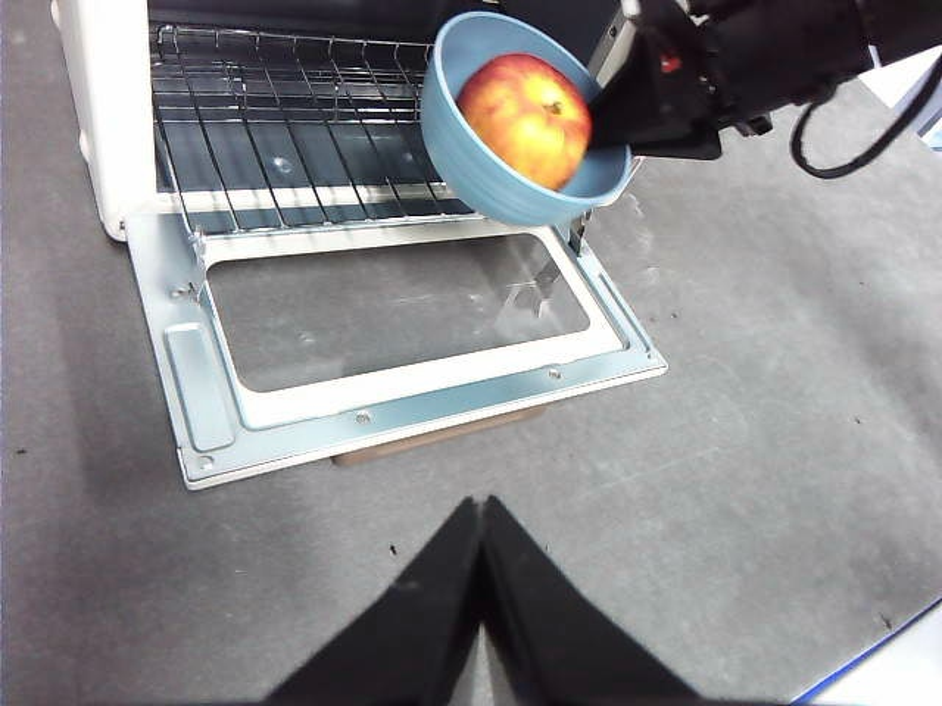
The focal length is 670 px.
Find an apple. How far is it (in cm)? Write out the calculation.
Position in the image: (521, 106)
Endpoints: (480, 69), (580, 160)
Apparent size = sqrt((580 - 480)^2 + (160 - 69)^2) = 135 px
Actual size ≈ 7.3 cm
Distance from the camera = focal length * actual size / apparent size = 670 * 7.3 / 135 = 36.2 cm
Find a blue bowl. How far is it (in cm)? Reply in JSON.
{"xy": [476, 37], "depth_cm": 37.2}
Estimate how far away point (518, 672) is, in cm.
7.3
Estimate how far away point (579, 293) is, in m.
0.475
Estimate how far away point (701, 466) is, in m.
0.453
